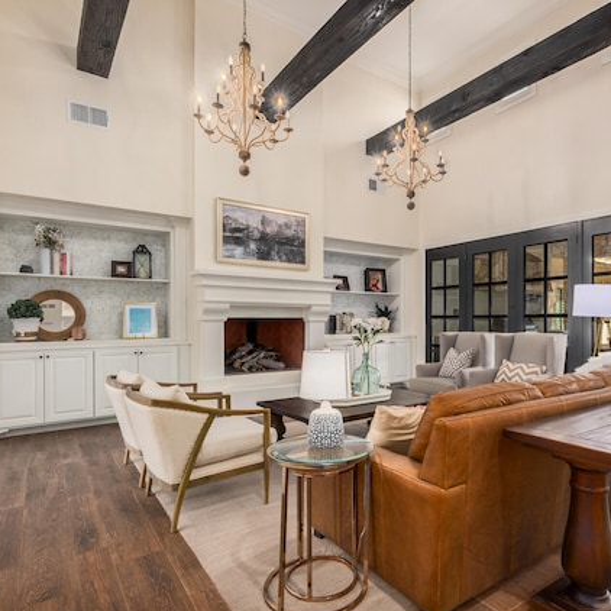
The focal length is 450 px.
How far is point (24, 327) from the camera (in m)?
4.520
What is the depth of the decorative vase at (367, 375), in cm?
383.8
